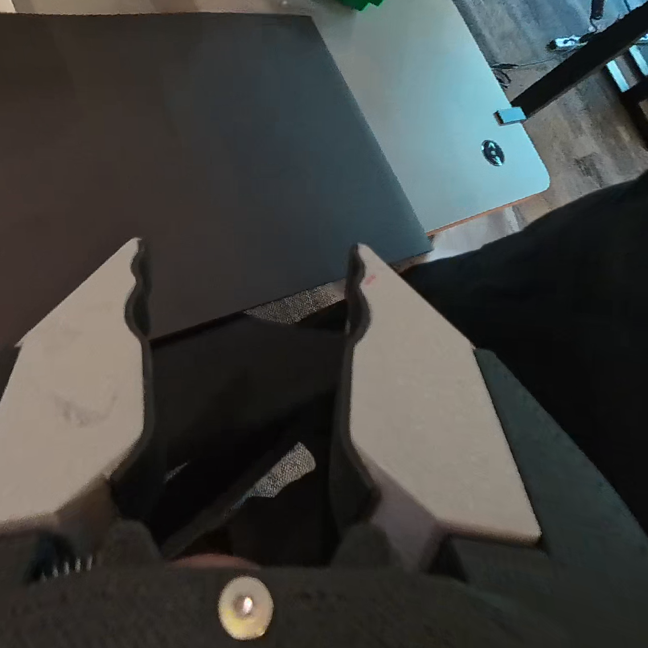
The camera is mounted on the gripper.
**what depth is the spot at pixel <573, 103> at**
2198 mm

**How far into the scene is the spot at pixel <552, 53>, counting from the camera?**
2253 mm

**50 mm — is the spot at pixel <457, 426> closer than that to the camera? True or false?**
false

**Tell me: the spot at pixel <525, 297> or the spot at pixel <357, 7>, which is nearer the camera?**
the spot at pixel <525, 297>

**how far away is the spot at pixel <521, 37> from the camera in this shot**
2169 mm

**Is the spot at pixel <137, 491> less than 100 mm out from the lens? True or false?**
true

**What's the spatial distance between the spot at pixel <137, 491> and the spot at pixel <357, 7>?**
594 mm

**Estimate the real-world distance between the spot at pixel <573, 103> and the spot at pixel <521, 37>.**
377 mm

